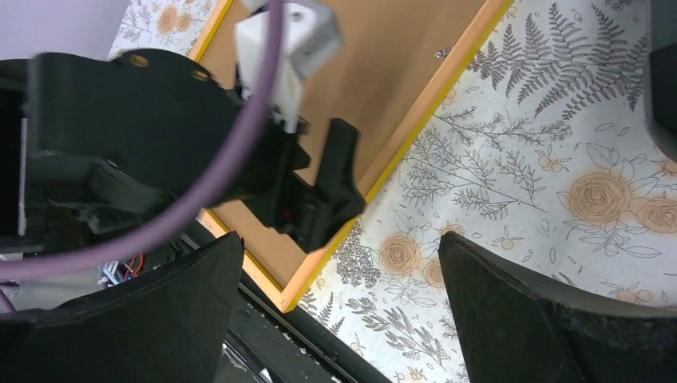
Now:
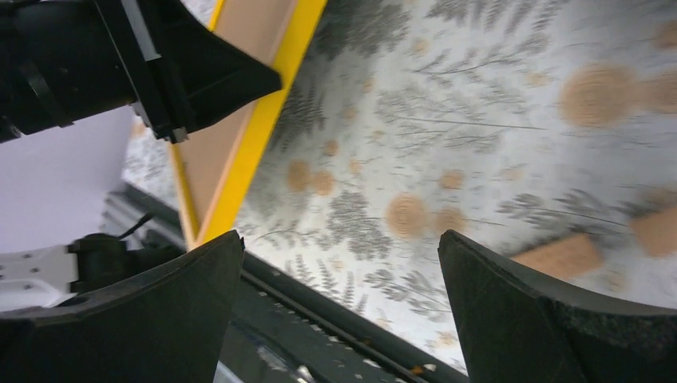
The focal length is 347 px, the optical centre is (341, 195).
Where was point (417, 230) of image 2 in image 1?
[407, 270]
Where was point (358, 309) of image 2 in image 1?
[334, 329]
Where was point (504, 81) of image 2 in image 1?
[522, 156]
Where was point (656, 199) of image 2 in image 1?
[625, 301]
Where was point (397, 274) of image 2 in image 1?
[380, 306]
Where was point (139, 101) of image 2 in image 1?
moved
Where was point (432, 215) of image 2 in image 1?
[425, 261]
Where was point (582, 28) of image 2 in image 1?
[603, 131]
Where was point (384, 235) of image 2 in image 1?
[374, 267]
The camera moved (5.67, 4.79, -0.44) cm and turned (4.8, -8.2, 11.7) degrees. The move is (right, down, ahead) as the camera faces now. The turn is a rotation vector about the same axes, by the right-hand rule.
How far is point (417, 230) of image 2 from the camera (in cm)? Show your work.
Same point in image 1: (407, 270)
Lens distortion: small
With the camera's turn undone = (407, 270) rotated by (-4.8, 8.2, -11.7) degrees = (480, 283)
Shift in x = 480 - 417 = 63 px
Pixels from centre = 480 - 341 = 139 px
Depth = (focal length * move right - pixels from centre * move ahead) / shift = (347 * 5.67 - 139 * (-0.44)) / 63 = (1967.49 - (-61.16)) / 63 = 2028.65 / 63 = 32.2 cm
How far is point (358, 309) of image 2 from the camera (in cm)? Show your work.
Same point in image 1: (334, 329)
Lens distortion: small
With the camera's turn undone = (334, 329) rotated by (-4.8, 8.2, -11.7) degrees = (416, 359)
Shift in x = 416 - 358 = 58 px
Pixels from centre = 416 - 341 = 75 px
Depth = (focal length * move right - pixels from centre * move ahead) / shift = (347 * 5.67 - 75 * (-0.44)) / 58 = (1967.49 - (-33)) / 58 = 2000.49 / 58 = 34.5 cm
